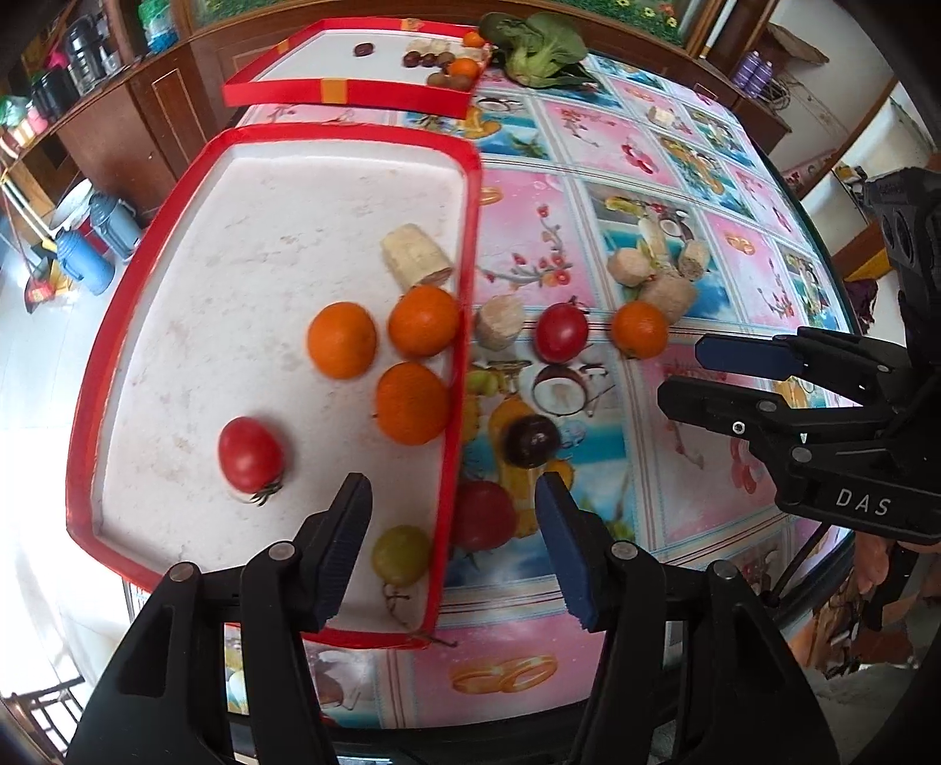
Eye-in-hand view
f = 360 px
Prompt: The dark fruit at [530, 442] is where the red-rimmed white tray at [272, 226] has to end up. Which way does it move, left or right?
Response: right

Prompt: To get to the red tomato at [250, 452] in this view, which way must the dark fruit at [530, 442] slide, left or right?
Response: left

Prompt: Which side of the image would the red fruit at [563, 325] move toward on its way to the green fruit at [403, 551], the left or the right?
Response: left

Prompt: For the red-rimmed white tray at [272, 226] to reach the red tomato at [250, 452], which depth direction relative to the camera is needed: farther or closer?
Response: closer

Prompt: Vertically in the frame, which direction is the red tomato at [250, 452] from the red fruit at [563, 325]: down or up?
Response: down

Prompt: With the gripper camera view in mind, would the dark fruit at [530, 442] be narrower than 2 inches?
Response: yes

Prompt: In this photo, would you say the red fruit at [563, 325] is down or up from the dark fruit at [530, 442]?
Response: up

